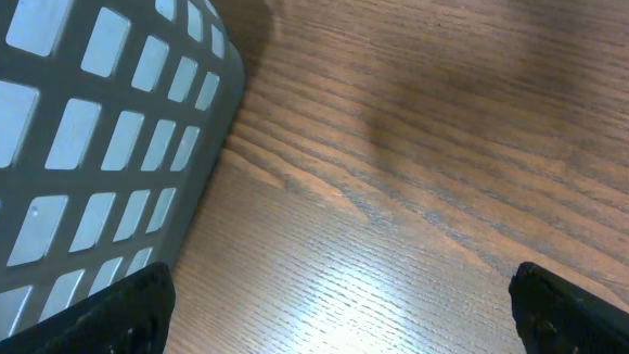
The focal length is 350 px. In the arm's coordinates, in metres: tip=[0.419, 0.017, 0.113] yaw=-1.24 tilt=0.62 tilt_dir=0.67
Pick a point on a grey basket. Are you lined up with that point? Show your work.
Grey basket: at (99, 148)
Where the gripper would land, going straight down: (381, 240)
Offset right in the image ≈ -0.090 m
Offset up in the image ≈ 0.039 m
Image right, in the arm's axes = (cos(yaw), sin(yaw)) = (cos(-1.24), sin(-1.24)) = (0.325, -0.946)
Image up, in the arm's axes = (-sin(yaw), cos(yaw)) = (0.946, 0.325)
Move = offset right × image right + offset up × image up = -0.090 × (0.325, -0.946) + 0.039 × (0.946, 0.325) = (0.008, 0.098) m
New position = tip + move = (0.419, 0.017) + (0.008, 0.098) = (0.427, 0.115) m
Distance to move = √(0.008² + 0.098²) = 0.098 m
Lined up (within 0.02 m)? 0.098 ≥ 0.02, so no
